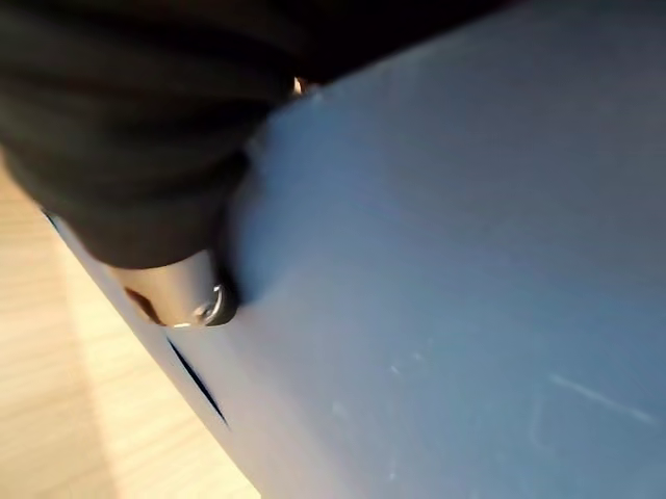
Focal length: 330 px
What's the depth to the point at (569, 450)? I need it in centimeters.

5.5 centimeters.

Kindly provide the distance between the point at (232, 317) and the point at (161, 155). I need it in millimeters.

69 millimeters.

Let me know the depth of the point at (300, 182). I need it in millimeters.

69 millimeters.

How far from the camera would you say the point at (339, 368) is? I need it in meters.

0.090 meters.

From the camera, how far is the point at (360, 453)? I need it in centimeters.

10.3 centimeters.

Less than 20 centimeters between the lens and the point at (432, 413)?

Yes.

